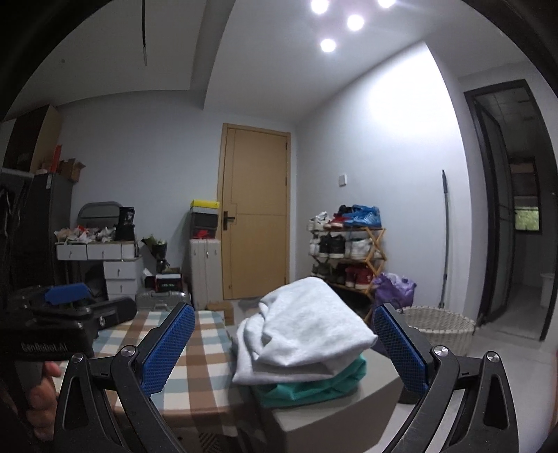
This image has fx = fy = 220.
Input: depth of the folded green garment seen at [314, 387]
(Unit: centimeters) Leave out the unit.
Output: 31.7
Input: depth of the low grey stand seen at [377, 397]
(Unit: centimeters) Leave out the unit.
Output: 34.0
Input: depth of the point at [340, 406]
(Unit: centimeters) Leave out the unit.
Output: 30.6
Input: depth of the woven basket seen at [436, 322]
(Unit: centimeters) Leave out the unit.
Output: 91.8
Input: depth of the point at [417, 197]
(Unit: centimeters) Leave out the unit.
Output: 115.7
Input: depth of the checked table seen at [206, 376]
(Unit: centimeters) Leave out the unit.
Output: 41.0
